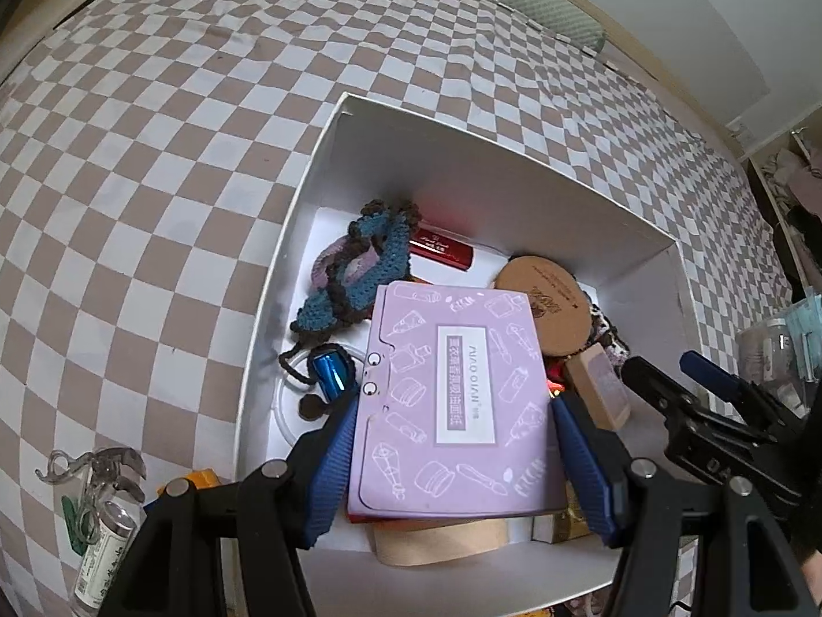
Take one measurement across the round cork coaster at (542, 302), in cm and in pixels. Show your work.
Physical size ~ 10.3 cm
Edges: (513, 257), (584, 349)
Apparent size = sqrt((584 - 513)**2 + (349 - 257)**2) = 116 px
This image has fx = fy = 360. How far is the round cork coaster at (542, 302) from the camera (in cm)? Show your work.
Depth = focal length * physical size / apparent size = 360 * 10.3 / 116 = 32.0 cm
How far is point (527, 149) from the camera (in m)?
0.405
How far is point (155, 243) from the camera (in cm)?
19.2
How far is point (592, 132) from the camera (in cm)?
51.5
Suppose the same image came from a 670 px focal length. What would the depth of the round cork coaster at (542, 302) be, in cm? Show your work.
Depth = focal length * physical size / apparent size = 670 * 10.3 / 116 = 59.5 cm
